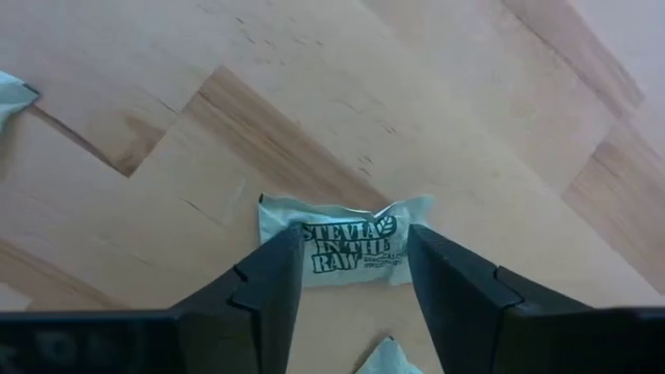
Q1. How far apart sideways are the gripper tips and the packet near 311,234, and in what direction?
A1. left: 0.6 in

